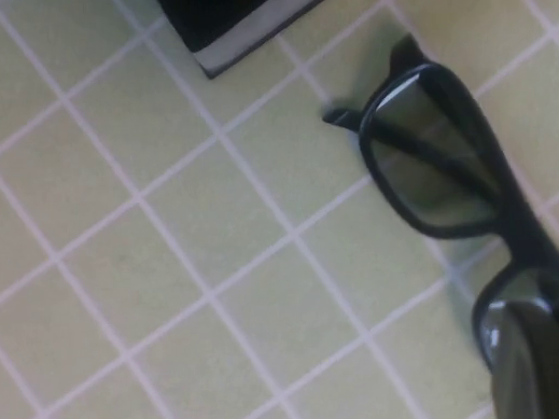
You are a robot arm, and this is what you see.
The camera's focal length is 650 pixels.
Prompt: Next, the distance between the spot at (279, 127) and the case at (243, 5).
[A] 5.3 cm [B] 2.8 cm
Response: [A] 5.3 cm

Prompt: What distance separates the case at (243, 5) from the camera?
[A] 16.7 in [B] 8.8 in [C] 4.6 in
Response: [B] 8.8 in

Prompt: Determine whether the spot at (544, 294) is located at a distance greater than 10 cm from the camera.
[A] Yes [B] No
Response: [A] Yes

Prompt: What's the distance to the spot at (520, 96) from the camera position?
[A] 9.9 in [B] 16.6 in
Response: [A] 9.9 in

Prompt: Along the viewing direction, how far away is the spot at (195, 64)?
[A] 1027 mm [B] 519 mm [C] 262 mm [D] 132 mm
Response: [C] 262 mm

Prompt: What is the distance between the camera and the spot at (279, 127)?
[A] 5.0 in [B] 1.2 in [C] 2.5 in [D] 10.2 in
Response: [D] 10.2 in

